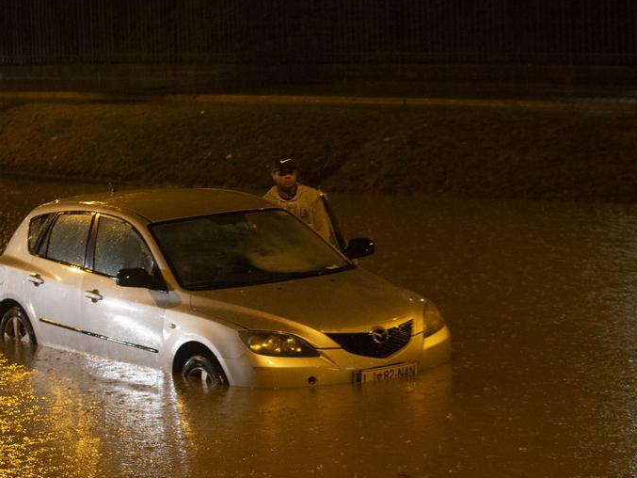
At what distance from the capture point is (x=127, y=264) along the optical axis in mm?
10584

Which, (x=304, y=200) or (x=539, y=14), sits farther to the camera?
(x=539, y=14)

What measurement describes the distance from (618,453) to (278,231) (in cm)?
382

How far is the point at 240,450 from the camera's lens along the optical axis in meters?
8.28

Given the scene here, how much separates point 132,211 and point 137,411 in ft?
6.72

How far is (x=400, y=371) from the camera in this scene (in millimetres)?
9684

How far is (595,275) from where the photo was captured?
45.5 feet

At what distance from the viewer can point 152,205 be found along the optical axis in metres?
11.0

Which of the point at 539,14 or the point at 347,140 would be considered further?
the point at 539,14

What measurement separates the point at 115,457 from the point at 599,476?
8.92 feet

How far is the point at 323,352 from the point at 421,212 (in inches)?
394

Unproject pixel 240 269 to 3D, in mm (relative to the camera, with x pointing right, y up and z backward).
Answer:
(-558, -219, -10371)

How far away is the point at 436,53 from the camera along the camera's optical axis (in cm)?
3352

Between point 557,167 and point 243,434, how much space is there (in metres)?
12.7

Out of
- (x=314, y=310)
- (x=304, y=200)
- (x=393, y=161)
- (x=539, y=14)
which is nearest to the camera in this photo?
(x=314, y=310)

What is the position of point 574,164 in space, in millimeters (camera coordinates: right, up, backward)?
(3622, 1060, -20438)

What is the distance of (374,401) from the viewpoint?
927 cm

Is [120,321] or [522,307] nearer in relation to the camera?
[120,321]

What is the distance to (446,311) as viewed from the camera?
40.6 ft

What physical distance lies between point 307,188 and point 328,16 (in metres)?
26.6

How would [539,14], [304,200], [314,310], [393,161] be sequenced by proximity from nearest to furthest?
[314,310] < [304,200] < [393,161] < [539,14]

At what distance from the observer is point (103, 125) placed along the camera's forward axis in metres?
28.2

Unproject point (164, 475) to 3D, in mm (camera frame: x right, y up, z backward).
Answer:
(-831, -1275, -7811)
